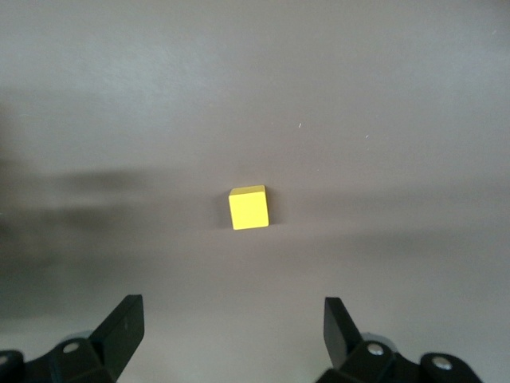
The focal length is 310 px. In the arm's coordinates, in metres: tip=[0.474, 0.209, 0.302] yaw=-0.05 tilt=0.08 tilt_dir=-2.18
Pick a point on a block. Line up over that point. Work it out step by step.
Block: at (249, 207)
Spot straight below the gripper: (255, 201)
Error right in the picture ≈ -0.009 m
Error up in the picture ≈ -0.008 m
Picture right, in the arm's axes = (cos(yaw), sin(yaw)) = (cos(-0.05), sin(-0.05)) = (0.999, -0.050)
Picture up, in the arm's axes = (-sin(yaw), cos(yaw)) = (0.050, 0.999)
Move = error right × picture right + error up × picture up = -0.009 × (0.999, -0.050) + (-0.008) × (0.050, 0.999) = (-0.009, -0.008) m
Target = tip + move = (0.474, 0.209) + (-0.009, -0.008) = (0.465, 0.201) m
Length of the move = √((-0.009)² + (-0.008)²) = 0.012 m
Already lined up (within 0.02 m)? 0.012 < 0.02, so yes
